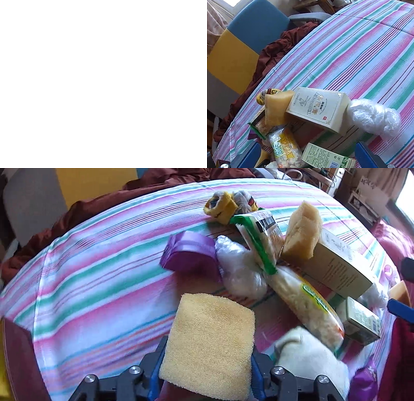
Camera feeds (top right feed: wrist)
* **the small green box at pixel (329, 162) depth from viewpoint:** 12.2 cm
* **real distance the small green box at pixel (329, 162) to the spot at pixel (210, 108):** 124.2 cm
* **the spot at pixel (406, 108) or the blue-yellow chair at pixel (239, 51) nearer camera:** The spot at pixel (406, 108)
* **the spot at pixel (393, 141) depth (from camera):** 11.6 cm
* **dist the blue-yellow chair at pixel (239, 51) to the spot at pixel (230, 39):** 14.1 cm
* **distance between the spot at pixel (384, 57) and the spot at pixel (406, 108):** 11.4 cm
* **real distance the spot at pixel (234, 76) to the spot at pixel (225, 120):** 43.0 cm
